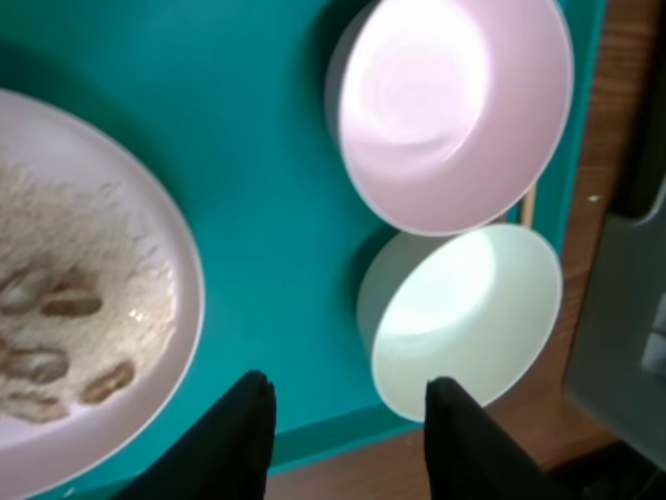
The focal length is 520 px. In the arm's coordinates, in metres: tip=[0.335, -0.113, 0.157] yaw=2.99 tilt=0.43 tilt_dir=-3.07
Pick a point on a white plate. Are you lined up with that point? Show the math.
White plate: pixel (7, 462)
Spot straight below the gripper: (203, 169)
Error right in the image: about -0.100 m
Error up in the image: about -0.126 m
Image right, in the arm's axes = (cos(yaw), sin(yaw)) = (cos(2.99), sin(2.99)) = (-0.989, 0.151)
Image up, in the arm's axes = (-sin(yaw), cos(yaw)) = (-0.151, -0.989)
Move = error right * image right + error up * image up = -0.100 * (-0.989, 0.151) + (-0.126) * (-0.151, -0.989) = (0.118, 0.110) m
Goal = tip + move = (0.335, -0.113) + (0.118, 0.110) = (0.453, -0.003) m
Distance to move = sqrt(0.118^2 + 0.110^2) = 0.161 m
Lined up (within 0.02 m)? 0.161 >= 0.02, so no
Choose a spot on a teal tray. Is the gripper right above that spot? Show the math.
Teal tray: pixel (178, 53)
Spot straight below the gripper: (203, 169)
Error right in the image: about -0.006 m
Error up in the image: about 0.051 m
Image right, in the arm's axes = (cos(yaw), sin(yaw)) = (cos(2.99), sin(2.99)) = (-0.989, 0.151)
Image up, in the arm's axes = (-sin(yaw), cos(yaw)) = (-0.151, -0.989)
Move = error right * image right + error up * image up = -0.006 * (-0.989, 0.151) + 0.051 * (-0.151, -0.989) = (-0.002, -0.051) m
Goal = tip + move = (0.335, -0.113) + (-0.002, -0.051) = (0.333, -0.164) m
Distance to move = sqrt((-0.002)^2 + (-0.051)^2) = 0.051 m
Lined up (within 0.02 m)? 0.051 >= 0.02, so no
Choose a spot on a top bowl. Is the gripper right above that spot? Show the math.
Top bowl: pixel (451, 79)
Spot straight below the gripper: (203, 169)
Error right in the image: about 0.126 m
Error up in the image: about 0.036 m
Image right, in the arm's axes = (cos(yaw), sin(yaw)) = (cos(2.99), sin(2.99)) = (-0.989, 0.151)
Image up, in the arm's axes = (-sin(yaw), cos(yaw)) = (-0.151, -0.989)
Move = error right * image right + error up * image up = 0.126 * (-0.989, 0.151) + 0.036 * (-0.151, -0.989) = (-0.130, -0.017) m
Goal = tip + move = (0.335, -0.113) + (-0.130, -0.017) = (0.205, -0.130) m
Distance to move = sqrt((-0.130)^2 + (-0.017)^2) = 0.131 m
Lined up (within 0.02 m)? 0.131 >= 0.02, so no
